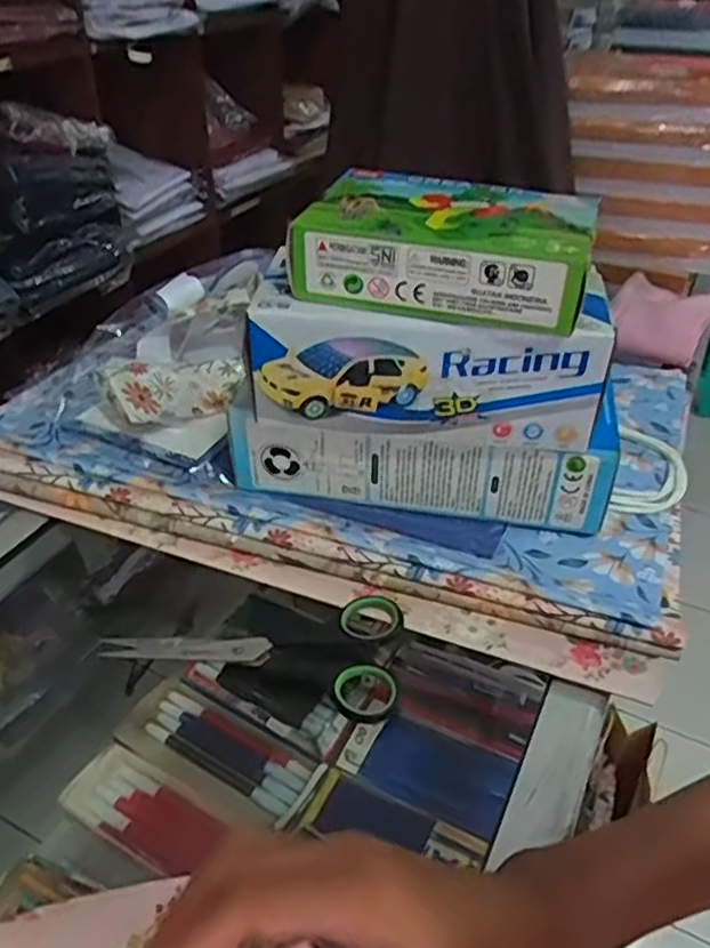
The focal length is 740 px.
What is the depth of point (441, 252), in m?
0.370
